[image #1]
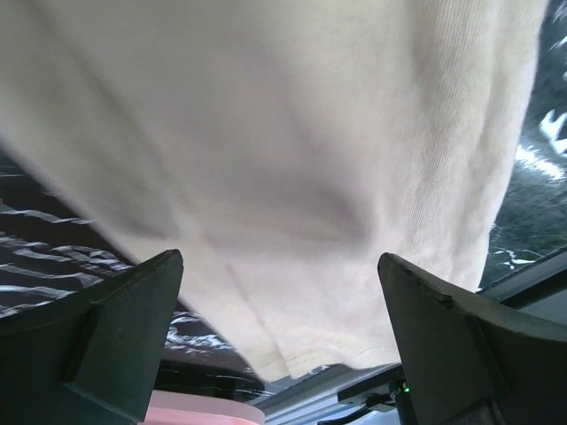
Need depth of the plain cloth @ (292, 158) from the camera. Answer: 12.5 cm.
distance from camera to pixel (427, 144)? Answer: 12.5 cm.
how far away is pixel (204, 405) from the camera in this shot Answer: 32.6 cm.
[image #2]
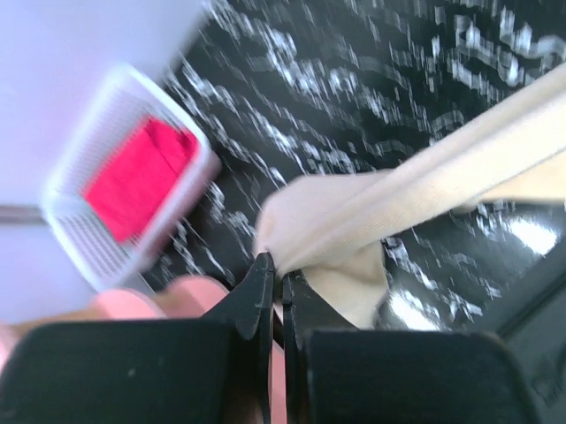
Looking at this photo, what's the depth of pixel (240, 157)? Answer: 62.1 cm.
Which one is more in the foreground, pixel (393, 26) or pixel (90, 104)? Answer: Pixel (393, 26).
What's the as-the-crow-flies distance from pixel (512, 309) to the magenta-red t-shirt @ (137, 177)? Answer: 66.5 cm.
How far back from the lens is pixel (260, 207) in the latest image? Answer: 60.2 cm.
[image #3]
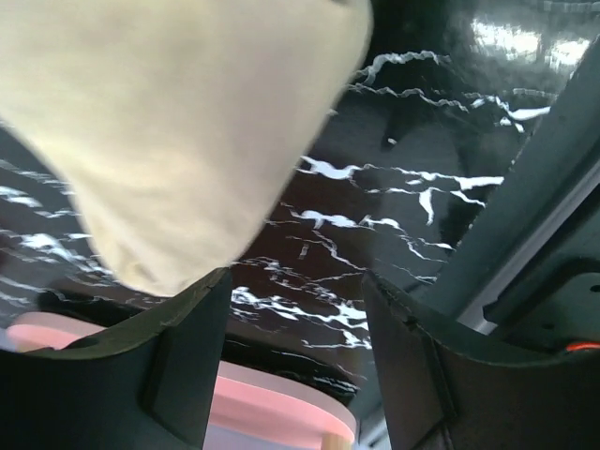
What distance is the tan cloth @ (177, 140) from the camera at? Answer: 17.8 cm.
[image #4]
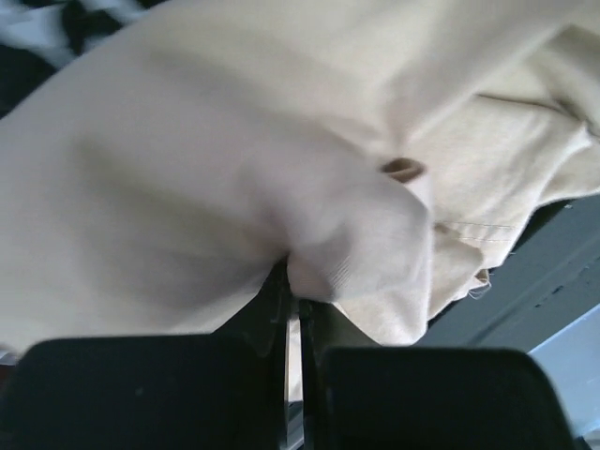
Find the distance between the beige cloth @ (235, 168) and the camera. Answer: 12.3 cm.
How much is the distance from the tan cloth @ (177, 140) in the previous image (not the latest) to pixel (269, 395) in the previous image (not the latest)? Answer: 25.9 cm.
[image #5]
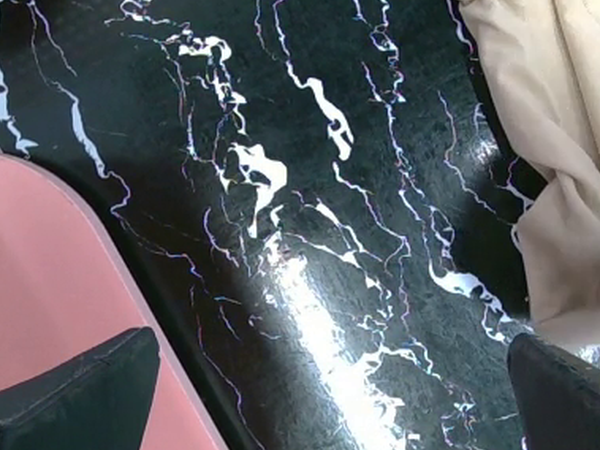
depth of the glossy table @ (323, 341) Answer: 39.1 cm.
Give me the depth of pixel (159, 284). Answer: 39.7 cm.
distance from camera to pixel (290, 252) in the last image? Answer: 38.8 cm.
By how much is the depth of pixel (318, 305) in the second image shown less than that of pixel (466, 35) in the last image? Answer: 27.5 cm.
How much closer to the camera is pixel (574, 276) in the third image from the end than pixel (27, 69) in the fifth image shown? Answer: 20.5 cm.
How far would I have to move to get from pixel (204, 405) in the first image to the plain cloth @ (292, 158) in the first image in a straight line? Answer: 29.6 cm.
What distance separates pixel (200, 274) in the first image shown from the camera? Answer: 18.8 cm.
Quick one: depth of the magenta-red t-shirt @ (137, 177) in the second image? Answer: 67.8 cm.
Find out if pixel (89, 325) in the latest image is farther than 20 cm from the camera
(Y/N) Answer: Y.
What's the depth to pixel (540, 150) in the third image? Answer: 15.1 cm.
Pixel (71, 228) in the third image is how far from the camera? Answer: 26.9 cm.
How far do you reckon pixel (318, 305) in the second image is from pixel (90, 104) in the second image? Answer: 68.9 cm.
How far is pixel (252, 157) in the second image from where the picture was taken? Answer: 61.1 cm.
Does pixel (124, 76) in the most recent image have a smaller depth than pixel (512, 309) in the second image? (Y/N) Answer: Y.
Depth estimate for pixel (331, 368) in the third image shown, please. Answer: 33.9 cm.
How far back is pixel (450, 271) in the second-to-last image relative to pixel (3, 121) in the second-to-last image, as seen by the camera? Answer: 4.4 cm.
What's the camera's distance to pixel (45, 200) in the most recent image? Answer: 36.8 cm.
